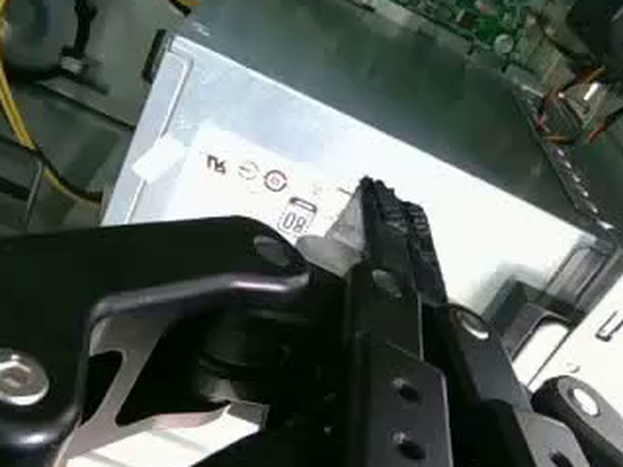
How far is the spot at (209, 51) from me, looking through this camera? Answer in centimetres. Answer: 20.6
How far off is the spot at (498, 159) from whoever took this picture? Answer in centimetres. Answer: 24.3
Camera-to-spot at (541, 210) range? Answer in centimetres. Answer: 22.3
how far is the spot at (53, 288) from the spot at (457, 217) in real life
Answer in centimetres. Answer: 15.5
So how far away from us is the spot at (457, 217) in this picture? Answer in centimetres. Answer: 22.5
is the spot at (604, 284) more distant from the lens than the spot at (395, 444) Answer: yes
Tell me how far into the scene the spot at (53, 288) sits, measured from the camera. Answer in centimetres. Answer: 8.8
